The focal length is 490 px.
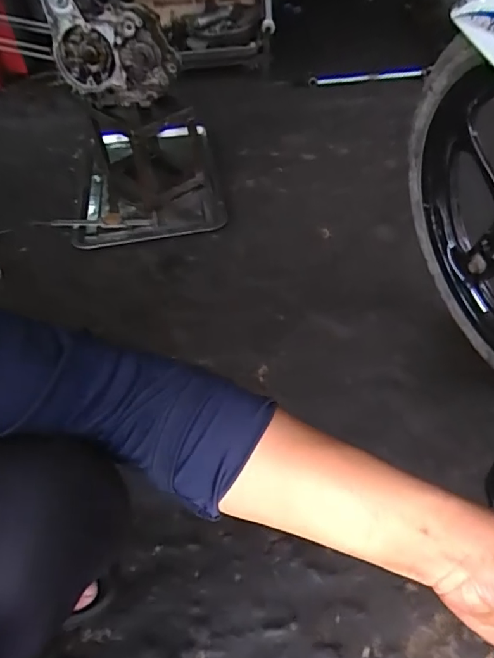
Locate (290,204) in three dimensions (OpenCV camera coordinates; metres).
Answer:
(0.099, -0.286, 1.119)

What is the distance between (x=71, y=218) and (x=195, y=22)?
1.026m

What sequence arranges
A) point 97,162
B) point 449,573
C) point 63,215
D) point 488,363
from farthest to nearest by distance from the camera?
point 97,162 > point 63,215 > point 488,363 > point 449,573

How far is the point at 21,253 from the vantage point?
1.065 m

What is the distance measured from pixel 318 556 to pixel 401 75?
4.872 ft

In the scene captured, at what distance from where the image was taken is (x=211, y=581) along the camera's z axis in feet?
1.955

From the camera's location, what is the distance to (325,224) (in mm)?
1082

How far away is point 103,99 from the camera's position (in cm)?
99.6

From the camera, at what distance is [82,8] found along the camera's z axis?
90.6 centimetres

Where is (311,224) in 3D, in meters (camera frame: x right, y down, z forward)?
(0.144, -0.235, 1.096)

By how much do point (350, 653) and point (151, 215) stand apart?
894 mm

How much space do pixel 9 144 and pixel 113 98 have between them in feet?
1.798

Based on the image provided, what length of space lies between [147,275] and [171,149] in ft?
1.670

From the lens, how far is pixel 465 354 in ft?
2.668

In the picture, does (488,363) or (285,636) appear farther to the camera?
(488,363)

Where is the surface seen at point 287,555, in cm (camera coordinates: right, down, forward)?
(5.1, 28.0, 60.5)

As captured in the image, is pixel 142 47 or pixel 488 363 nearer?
pixel 488 363

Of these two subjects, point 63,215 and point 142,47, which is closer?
point 142,47

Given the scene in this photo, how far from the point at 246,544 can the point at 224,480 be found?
342mm

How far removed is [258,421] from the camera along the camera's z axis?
32.8 cm

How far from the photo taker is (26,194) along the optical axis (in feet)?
3.900

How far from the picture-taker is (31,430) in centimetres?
30.0

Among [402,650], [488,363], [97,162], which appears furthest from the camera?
[97,162]
